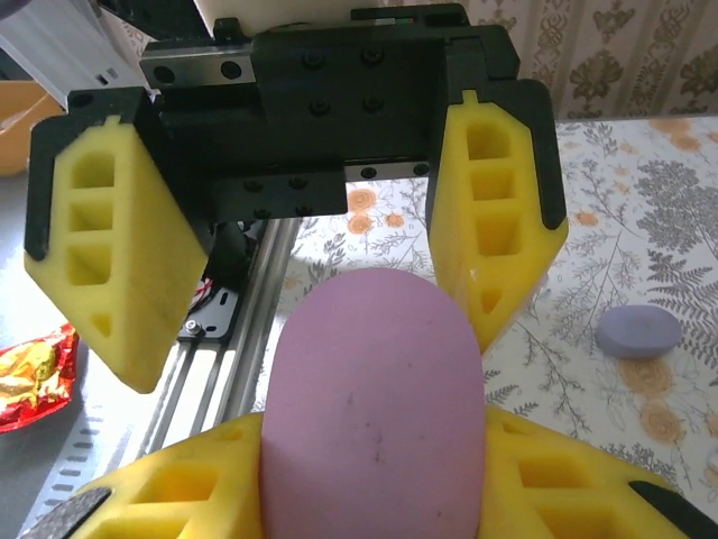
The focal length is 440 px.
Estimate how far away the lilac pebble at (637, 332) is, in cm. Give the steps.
Real size ≈ 4.5 cm
Opposite edges: (637, 304), (637, 359)
Size in pixels = 359 - 304 = 55 px
Distance from the camera = focal length × real size / size in pixels = 440 × 4.5 / 55 = 36.0 cm
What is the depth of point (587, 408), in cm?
33.7
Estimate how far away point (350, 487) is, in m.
0.07
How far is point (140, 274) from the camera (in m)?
0.10
